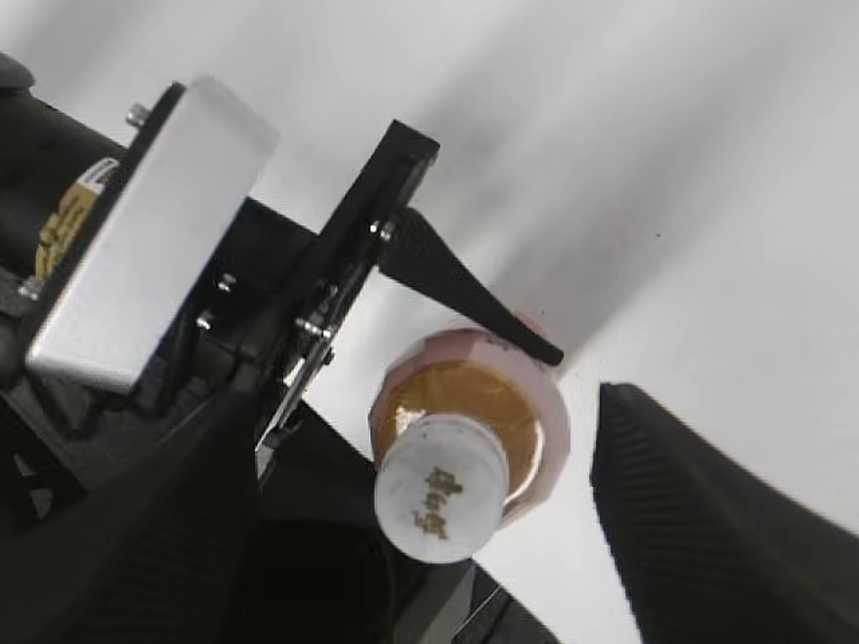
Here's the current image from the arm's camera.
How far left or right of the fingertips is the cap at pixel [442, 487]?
0.4 centimetres right
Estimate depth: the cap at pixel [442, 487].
14.6 centimetres
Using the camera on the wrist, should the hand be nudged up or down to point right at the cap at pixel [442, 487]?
down
